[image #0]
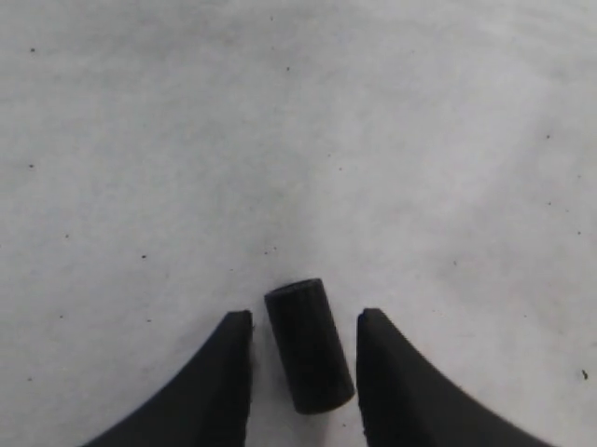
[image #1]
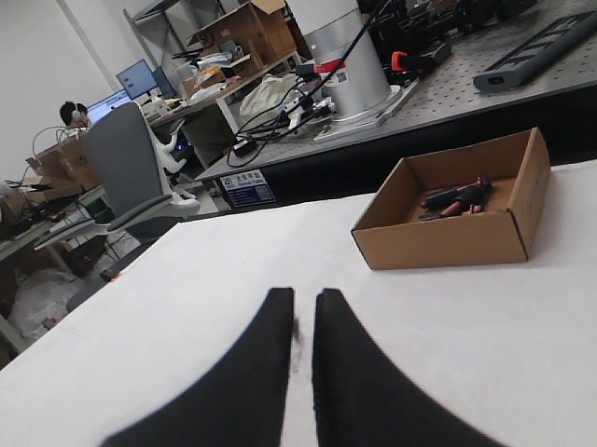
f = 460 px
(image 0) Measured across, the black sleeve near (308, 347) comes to 0.7 inches.
